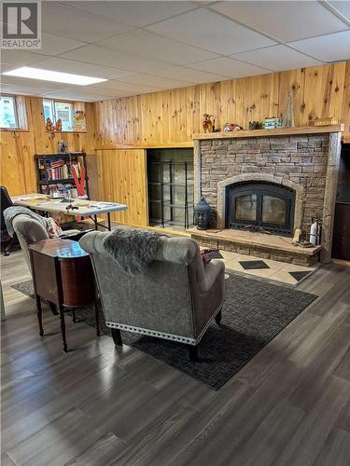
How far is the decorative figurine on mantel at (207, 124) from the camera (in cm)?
508.6
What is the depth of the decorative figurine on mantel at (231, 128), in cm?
480.7
